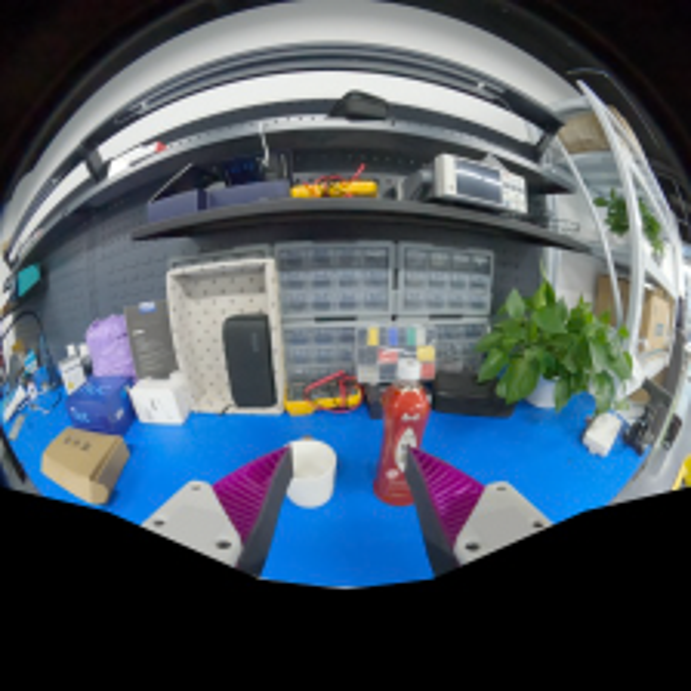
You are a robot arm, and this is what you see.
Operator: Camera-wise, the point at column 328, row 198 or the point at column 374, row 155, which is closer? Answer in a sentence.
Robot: It's the point at column 328, row 198.
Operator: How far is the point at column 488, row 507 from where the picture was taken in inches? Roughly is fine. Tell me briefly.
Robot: Close to 3 inches.
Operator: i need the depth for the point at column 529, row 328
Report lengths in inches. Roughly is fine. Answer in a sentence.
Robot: It's 20 inches away.
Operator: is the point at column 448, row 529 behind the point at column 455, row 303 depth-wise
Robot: No.
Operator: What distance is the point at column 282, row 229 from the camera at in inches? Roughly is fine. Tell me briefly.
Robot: Looks like 28 inches.
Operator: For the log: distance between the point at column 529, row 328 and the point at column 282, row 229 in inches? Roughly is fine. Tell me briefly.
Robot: Estimated: 27 inches.
